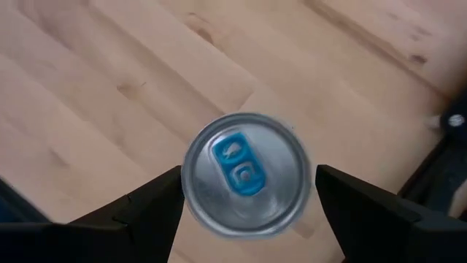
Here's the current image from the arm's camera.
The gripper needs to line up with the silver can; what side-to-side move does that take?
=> Close to 0.004 m left.
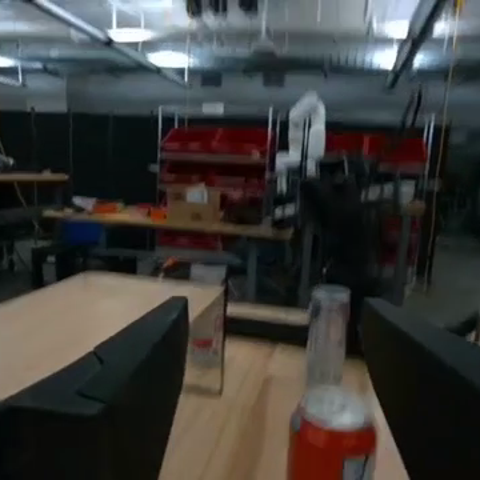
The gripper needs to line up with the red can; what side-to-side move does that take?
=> Close to 0.056 m right.
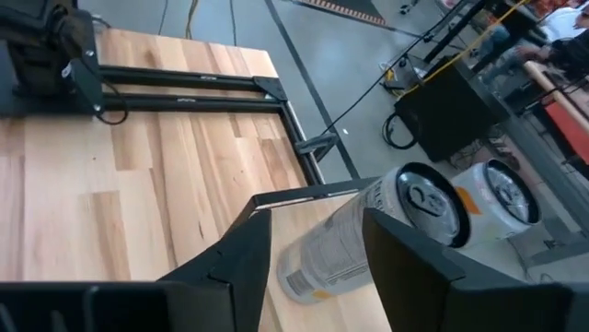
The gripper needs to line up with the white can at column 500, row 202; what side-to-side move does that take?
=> Close to 0.133 m right.
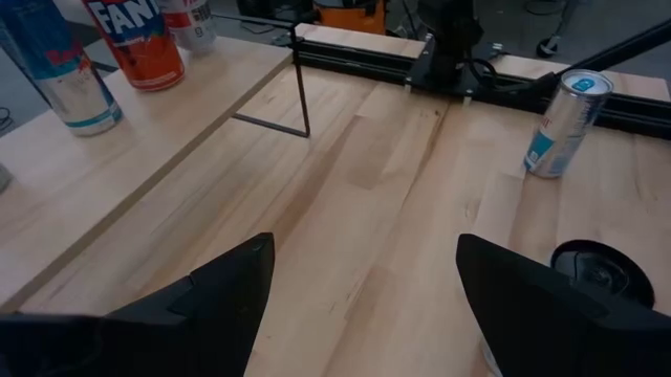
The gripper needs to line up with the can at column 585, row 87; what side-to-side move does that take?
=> Close to 0.268 m right.
